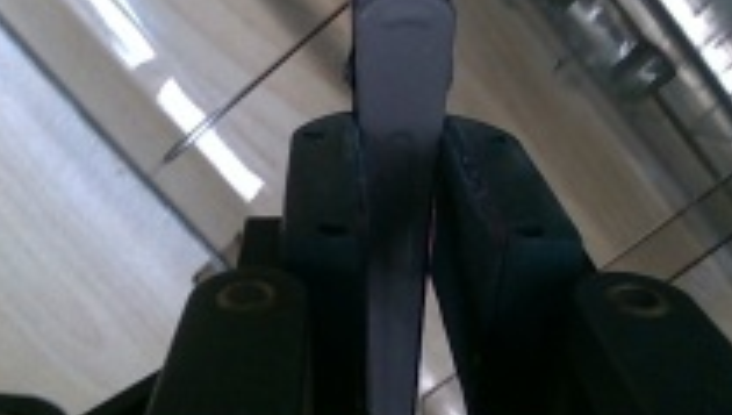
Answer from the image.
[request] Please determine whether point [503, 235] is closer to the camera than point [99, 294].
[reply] Yes.
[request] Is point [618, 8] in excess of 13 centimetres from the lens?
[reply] Yes.
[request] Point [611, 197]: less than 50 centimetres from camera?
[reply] Yes.
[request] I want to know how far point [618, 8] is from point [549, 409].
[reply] About 15.5 centimetres.
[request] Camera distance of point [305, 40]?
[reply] About 20.5 centimetres.
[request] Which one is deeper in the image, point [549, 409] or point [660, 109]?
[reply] Point [660, 109].
